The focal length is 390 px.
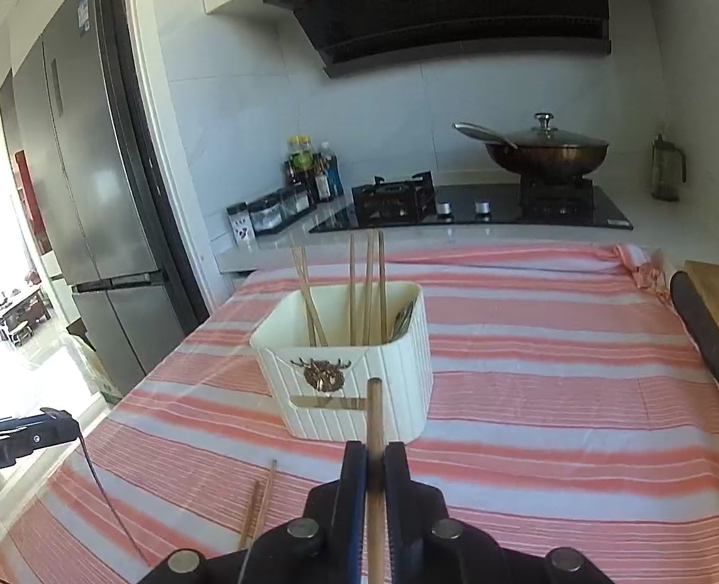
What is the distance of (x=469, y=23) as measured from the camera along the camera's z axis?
2.836ft

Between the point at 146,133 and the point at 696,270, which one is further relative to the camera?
the point at 146,133

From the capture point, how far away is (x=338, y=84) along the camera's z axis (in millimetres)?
1214

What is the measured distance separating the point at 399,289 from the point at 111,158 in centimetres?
97.2

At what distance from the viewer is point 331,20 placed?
3.095ft

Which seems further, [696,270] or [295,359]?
[696,270]

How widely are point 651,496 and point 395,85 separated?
1266 millimetres

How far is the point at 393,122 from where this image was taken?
121.5 cm

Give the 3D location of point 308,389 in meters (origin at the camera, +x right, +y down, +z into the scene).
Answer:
(-0.049, 0.093, 0.361)

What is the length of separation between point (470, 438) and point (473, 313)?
0.247 meters

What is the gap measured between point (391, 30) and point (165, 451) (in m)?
1.155

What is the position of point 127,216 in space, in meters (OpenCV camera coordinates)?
(-0.674, -0.244, 0.975)

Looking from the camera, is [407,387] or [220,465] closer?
[407,387]

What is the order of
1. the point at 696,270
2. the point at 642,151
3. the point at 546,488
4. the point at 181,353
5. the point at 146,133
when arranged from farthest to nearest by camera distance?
1. the point at 642,151
2. the point at 146,133
3. the point at 181,353
4. the point at 696,270
5. the point at 546,488

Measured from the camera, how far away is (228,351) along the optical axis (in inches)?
24.29

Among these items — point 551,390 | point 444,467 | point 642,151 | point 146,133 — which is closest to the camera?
point 444,467

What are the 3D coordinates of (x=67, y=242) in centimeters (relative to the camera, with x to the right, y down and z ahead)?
(-116.6, -24.7, 122.2)

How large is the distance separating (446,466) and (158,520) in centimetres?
30.9

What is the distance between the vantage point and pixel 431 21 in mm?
891

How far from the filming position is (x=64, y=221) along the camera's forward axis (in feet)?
3.815

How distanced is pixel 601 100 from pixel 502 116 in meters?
0.330

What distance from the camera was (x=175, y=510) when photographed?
1.082 feet

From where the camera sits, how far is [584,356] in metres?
0.417
